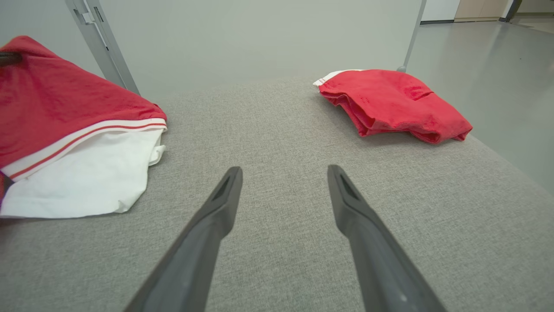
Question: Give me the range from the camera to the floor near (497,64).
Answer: About 213.9 centimetres

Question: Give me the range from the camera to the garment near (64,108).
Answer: About 23.1 centimetres

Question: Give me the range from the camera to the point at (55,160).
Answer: About 21.7 centimetres

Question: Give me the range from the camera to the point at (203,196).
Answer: About 20.2 centimetres

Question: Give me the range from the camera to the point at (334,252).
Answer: About 16.5 centimetres

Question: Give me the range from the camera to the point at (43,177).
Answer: About 20.0 centimetres

